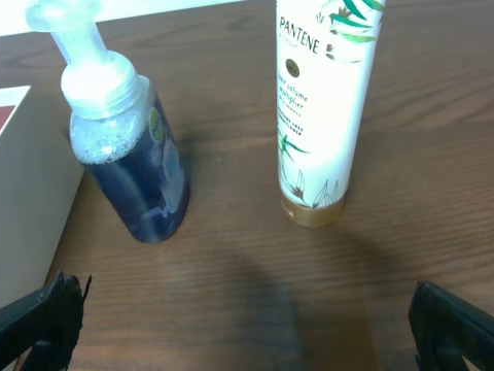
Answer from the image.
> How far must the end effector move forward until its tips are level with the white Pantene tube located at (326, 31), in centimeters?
~8.1 cm
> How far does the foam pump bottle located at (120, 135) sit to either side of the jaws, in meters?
0.071 m to the left
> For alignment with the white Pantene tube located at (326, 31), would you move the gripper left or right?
right
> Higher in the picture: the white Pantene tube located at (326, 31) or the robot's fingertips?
the white Pantene tube located at (326, 31)
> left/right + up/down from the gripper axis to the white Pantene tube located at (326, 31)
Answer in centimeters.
3.4 cm to the right, 7.1 cm up
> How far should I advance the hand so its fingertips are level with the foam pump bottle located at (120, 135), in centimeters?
~11.1 cm
